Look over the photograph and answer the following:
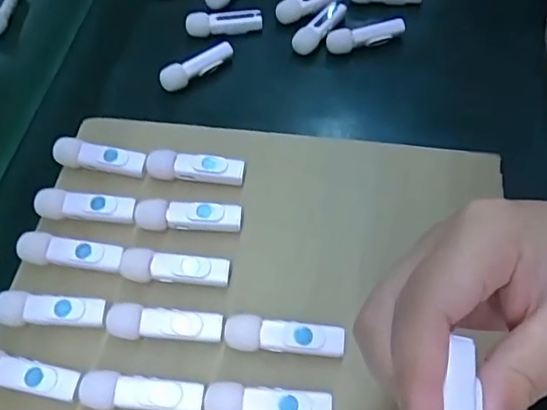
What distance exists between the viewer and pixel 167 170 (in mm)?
356

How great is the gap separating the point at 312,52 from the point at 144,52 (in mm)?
146

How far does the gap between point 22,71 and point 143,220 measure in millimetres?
228

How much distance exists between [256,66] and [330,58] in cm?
6.4

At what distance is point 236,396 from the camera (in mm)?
276

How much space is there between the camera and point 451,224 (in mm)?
189

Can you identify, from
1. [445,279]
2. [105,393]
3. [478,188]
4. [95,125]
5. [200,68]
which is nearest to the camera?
[445,279]

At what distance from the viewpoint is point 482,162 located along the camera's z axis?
36.2 cm

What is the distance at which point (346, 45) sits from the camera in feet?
1.486

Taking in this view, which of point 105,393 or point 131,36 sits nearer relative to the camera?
point 105,393

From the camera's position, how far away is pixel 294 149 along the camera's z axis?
0.372 m

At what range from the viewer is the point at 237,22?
1.538ft

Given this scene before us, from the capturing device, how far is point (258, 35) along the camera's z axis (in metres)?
0.475

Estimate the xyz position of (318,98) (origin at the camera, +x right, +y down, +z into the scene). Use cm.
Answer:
(3.8, -9.1, 46.0)

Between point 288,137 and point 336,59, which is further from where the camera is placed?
point 336,59

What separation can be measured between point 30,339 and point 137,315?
64mm

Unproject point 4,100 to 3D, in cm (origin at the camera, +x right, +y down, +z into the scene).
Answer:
(-22.9, -8.9, 45.6)

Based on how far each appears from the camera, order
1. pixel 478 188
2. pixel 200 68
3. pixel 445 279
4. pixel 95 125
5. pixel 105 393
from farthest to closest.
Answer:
pixel 200 68, pixel 95 125, pixel 478 188, pixel 105 393, pixel 445 279

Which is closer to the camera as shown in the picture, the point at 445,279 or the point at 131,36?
the point at 445,279

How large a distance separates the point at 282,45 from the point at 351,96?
7.9 centimetres

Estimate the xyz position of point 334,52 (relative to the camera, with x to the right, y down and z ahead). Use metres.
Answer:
(0.052, -0.130, 0.458)

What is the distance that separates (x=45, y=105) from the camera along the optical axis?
0.438 meters

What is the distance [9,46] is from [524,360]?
0.500 meters
